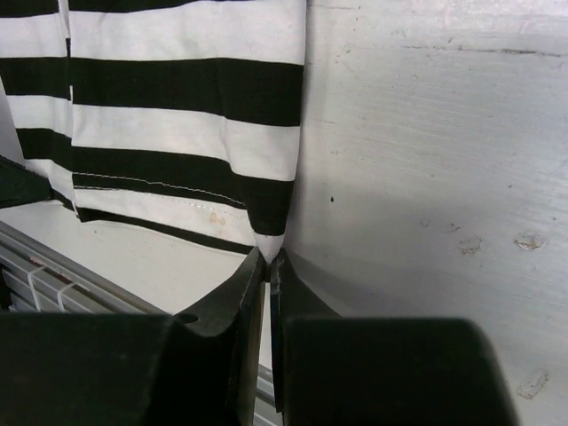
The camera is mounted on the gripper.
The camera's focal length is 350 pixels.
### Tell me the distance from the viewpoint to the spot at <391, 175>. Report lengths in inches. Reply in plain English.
In this image, the depth of the spot at <391, 175> is roughly 5 inches.

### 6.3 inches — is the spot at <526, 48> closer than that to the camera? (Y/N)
Y

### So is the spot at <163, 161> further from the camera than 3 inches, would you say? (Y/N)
Y

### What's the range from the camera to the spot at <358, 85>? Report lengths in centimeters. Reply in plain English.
The spot at <358, 85> lies at roughly 11 centimeters from the camera.

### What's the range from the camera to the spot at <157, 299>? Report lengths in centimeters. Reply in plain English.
In this image, the depth of the spot at <157, 299> is roughly 21 centimeters.

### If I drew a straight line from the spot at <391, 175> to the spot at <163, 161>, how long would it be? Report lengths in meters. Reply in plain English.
The distance separating the spot at <391, 175> and the spot at <163, 161> is roughly 0.10 meters.

